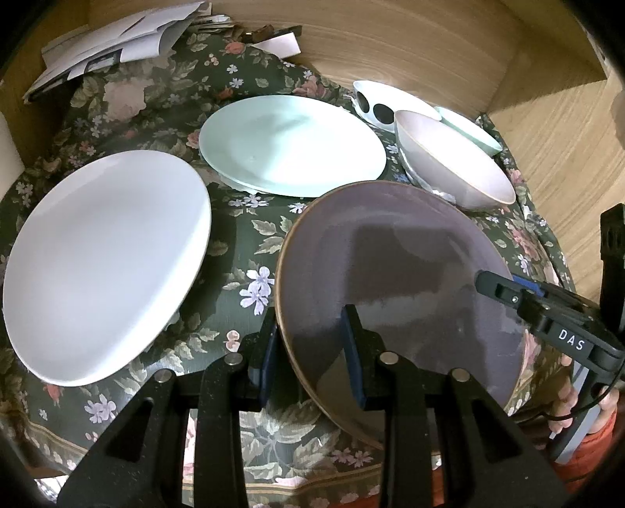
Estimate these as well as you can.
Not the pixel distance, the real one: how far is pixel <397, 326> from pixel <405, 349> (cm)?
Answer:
Approximately 1.6 cm
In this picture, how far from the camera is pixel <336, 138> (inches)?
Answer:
Approximately 9.7 in
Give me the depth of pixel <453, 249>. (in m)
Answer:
Approximately 0.179 m
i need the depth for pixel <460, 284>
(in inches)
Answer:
Approximately 6.5 in
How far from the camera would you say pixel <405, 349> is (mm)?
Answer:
Approximately 129 mm
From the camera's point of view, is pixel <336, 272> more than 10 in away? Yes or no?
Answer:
No
